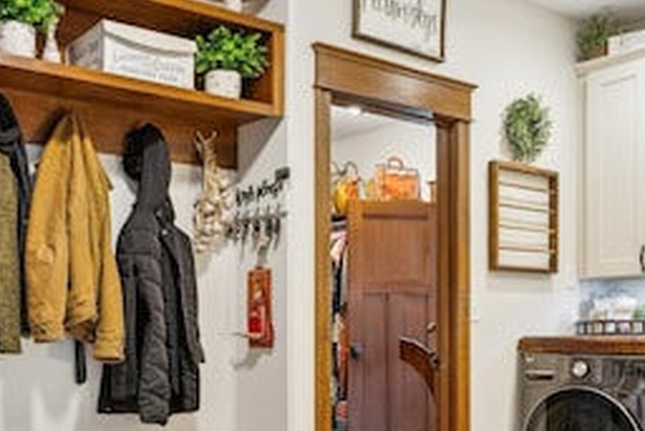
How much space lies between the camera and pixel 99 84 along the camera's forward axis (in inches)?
106

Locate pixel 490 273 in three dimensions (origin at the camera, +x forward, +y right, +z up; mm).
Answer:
(3897, 766, -285)

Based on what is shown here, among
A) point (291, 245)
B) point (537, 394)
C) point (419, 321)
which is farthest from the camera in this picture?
point (419, 321)

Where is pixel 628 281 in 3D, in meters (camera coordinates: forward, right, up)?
(4.34, 1.54, -0.36)

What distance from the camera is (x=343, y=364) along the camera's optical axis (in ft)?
19.3

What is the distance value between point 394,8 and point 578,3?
1190mm

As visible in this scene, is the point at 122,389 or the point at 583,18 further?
the point at 583,18

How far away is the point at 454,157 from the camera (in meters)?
3.83

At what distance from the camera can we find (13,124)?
265cm

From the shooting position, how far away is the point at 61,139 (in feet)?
9.03

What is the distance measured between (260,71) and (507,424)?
2.03 metres

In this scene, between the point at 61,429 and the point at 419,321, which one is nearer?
the point at 61,429

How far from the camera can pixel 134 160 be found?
298 cm

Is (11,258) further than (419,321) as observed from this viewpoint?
No

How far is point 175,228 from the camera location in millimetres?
2987

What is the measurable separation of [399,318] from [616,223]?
6.69 ft

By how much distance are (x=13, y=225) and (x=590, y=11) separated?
313 centimetres

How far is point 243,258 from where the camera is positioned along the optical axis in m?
3.28

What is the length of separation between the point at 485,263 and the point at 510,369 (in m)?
0.53

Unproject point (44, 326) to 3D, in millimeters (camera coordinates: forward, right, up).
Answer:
(2497, -887, -351)

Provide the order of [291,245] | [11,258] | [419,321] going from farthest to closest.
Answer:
[419,321]
[291,245]
[11,258]

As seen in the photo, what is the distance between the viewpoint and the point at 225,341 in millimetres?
3222

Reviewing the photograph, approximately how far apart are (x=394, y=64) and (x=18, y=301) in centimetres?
187
